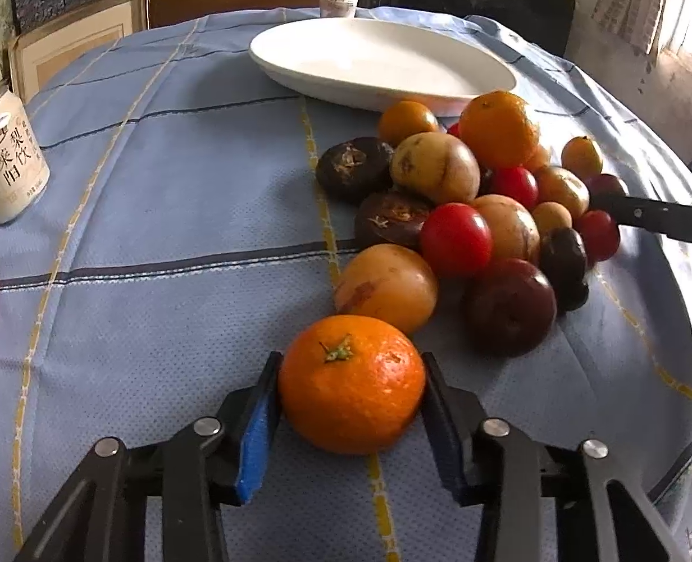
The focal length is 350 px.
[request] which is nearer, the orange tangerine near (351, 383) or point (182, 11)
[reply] The orange tangerine near (351, 383), by the look of it.
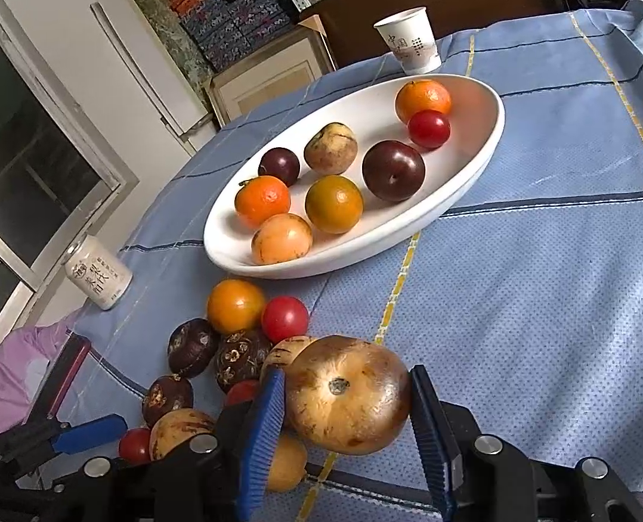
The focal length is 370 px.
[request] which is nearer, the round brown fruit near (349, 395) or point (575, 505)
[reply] Point (575, 505), by the look of it.
